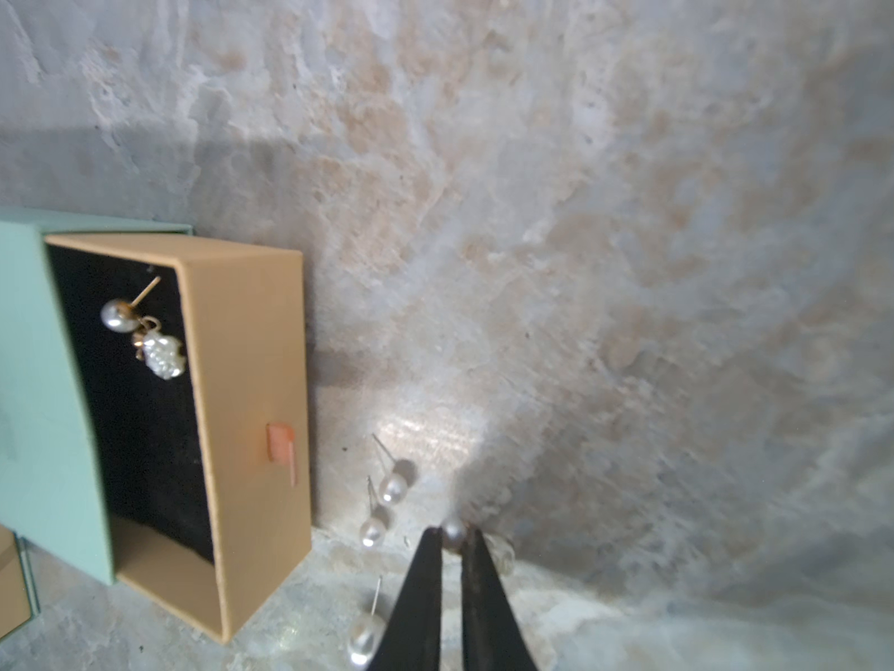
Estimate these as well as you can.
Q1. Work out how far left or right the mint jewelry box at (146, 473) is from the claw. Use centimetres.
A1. Left 9.5 centimetres.

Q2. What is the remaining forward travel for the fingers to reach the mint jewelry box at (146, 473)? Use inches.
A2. Roughly 0.9 inches.

